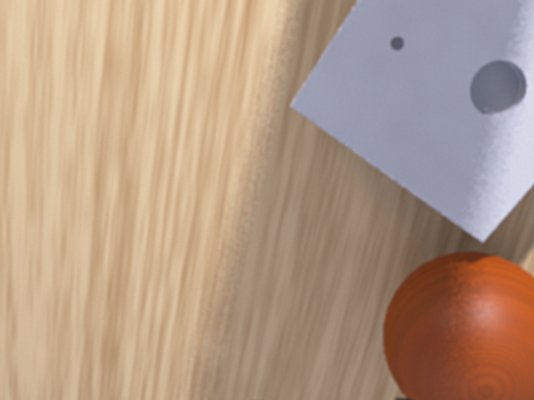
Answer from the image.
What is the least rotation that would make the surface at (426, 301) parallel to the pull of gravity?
27 degrees
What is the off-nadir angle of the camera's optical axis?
19 degrees
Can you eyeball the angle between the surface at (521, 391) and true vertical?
68 degrees
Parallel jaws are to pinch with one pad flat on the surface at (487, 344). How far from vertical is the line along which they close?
24 degrees
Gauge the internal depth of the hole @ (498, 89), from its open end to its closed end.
0.4 in
